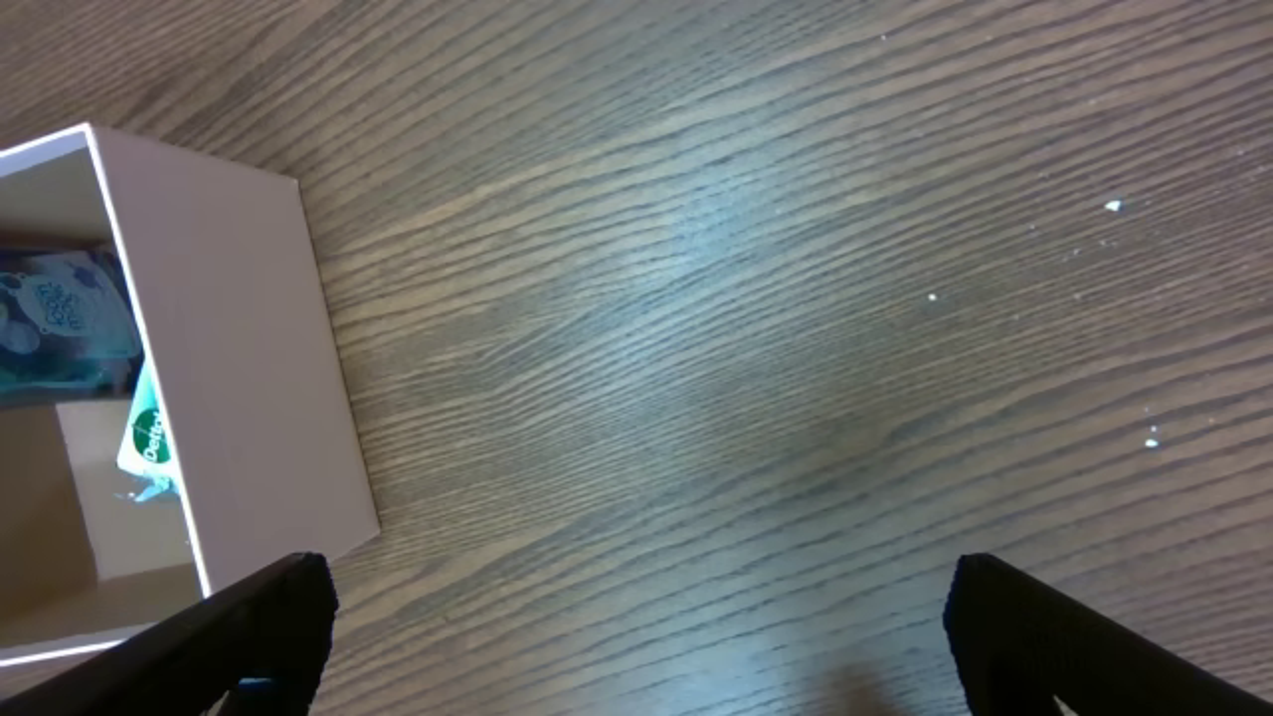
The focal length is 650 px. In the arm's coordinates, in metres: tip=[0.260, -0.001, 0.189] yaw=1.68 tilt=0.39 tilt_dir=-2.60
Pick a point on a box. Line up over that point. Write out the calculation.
Box: pixel (112, 563)
Where the gripper would land: (709, 400)
Error right in the picture ≈ -0.335 m
Error up in the picture ≈ -0.104 m
Picture right, in the arm's axes = (cos(yaw), sin(yaw)) = (cos(1.68), sin(1.68)) = (-0.109, 0.994)
Picture up, in the arm's axes = (-sin(yaw), cos(yaw)) = (-0.994, -0.109)
Move = error right × picture right + error up × picture up = -0.335 × (-0.109, 0.994) + (-0.104) × (-0.994, -0.109) = (0.140, -0.322) m
Target = tip + move = (0.260, -0.001) + (0.140, -0.322) = (0.400, -0.323) m
Distance to move = √(0.140² + (-0.322)²) = 0.351 m
Lined up to begin with (within 0.02 m)? 0.351 ≥ 0.02, so no
